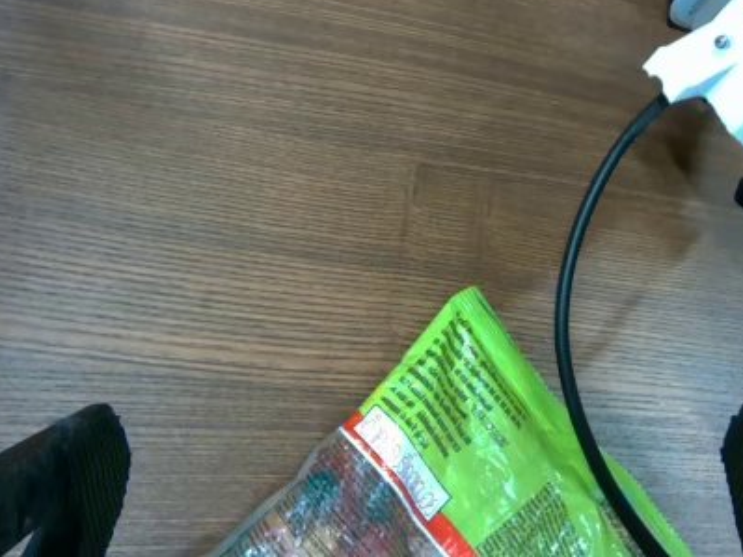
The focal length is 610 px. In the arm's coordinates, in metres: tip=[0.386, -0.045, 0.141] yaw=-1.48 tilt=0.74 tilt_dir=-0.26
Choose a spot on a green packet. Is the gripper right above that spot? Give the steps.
Green packet: at (451, 475)
Going straight down, the gripper lands at: (311, 395)
Gap right in the image ≈ 0.051 m
Gap up in the image ≈ -0.029 m
Image right, in the arm's axes = (cos(yaw), sin(yaw)) = (cos(-1.48), sin(-1.48)) = (0.091, -0.996)
Image up, in the arm's axes = (-sin(yaw), cos(yaw)) = (0.996, 0.091)
Move = gap right * image right + gap up * image up = 0.051 * (0.091, -0.996) + (-0.029) * (0.996, 0.091) = (-0.024, -0.053) m
Target = tip + move = (0.386, -0.045) + (-0.024, -0.053) = (0.362, -0.098) m
Length of the move = sqrt((-0.024)^2 + (-0.053)^2) = 0.058 m
Lined up (within 0.02 m)? 0.058 >= 0.02, so no
